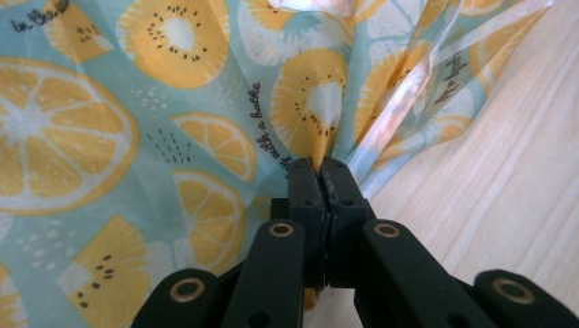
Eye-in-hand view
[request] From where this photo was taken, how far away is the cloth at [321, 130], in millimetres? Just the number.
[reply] 101
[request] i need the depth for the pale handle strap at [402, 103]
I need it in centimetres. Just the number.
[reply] 11.3
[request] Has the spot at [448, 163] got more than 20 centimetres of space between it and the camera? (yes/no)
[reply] no
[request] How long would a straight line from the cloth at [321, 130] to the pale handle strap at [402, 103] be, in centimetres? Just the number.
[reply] 3.6
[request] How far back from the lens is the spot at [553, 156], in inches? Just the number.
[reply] 4.7
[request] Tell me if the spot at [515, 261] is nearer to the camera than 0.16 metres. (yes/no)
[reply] yes
